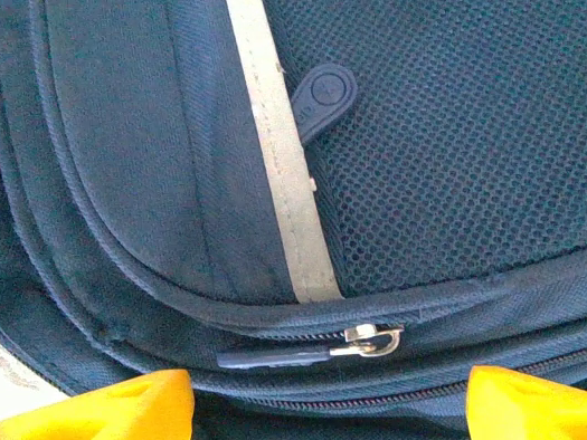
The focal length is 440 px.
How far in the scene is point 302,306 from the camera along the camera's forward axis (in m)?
0.101

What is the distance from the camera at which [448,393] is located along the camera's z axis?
11.7 centimetres

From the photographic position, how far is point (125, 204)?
111 mm

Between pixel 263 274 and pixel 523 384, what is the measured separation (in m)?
0.061

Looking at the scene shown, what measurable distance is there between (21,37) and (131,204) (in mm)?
70

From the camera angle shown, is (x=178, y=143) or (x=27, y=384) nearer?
(x=178, y=143)

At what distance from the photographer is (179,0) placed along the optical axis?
0.133 meters

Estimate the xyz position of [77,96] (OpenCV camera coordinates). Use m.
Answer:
(-0.055, -0.032, 0.117)

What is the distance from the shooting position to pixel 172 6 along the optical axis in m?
0.134

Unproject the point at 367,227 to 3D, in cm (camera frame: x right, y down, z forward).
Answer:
(1.8, 0.2, 10.8)

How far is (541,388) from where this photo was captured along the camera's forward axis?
75mm

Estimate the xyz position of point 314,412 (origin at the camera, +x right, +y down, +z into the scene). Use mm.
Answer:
(6, 56, 125)

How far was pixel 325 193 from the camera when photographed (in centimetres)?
11.2

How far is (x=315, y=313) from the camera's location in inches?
3.91

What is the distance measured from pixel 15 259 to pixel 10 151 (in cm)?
3.3

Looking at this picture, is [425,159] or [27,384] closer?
[425,159]

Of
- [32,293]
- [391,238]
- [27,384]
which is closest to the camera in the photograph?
[391,238]

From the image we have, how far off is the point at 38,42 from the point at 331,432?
0.135 meters

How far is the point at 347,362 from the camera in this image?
4.43 inches

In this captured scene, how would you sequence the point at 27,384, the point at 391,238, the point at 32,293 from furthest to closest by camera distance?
the point at 27,384 → the point at 32,293 → the point at 391,238

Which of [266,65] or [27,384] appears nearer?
[266,65]

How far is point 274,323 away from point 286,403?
3.2cm

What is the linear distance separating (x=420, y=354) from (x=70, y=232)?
9.8 cm
